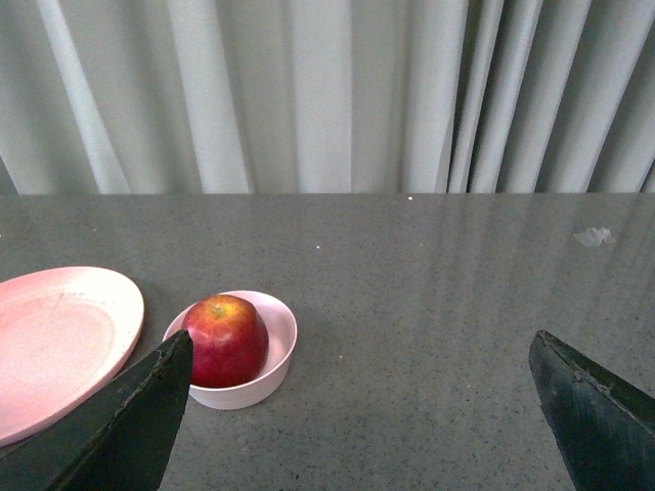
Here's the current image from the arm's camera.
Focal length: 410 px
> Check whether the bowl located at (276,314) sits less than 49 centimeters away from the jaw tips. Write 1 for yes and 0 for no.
1
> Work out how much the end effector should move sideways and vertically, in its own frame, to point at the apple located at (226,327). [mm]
The alignment correction needed for the apple located at (226,327) in the gripper's own frame is 92 millimeters left and 154 millimeters down.
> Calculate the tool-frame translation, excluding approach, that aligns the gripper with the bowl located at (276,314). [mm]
The alignment correction needed for the bowl located at (276,314) in the gripper's frame is 59 millimeters left and 186 millimeters down.
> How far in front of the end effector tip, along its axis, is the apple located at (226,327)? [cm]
The apple located at (226,327): 18.3 centimeters.
